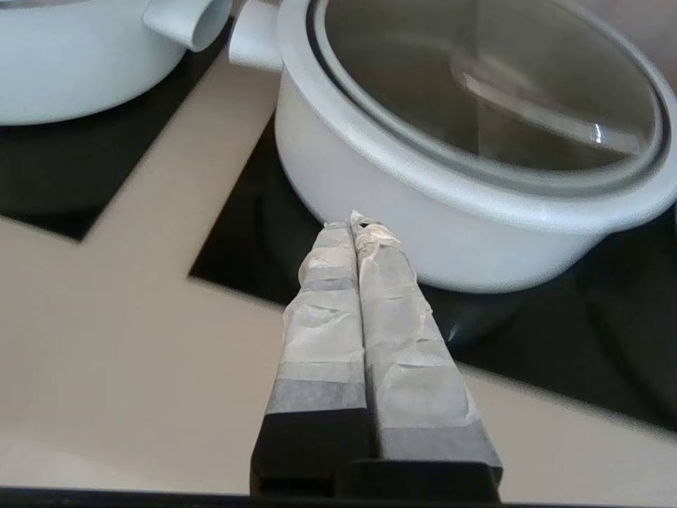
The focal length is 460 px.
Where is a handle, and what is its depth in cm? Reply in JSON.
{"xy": [188, 27], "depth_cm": 36.3}
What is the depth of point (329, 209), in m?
0.359
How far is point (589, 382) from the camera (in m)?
0.343
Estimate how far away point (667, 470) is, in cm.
31.6
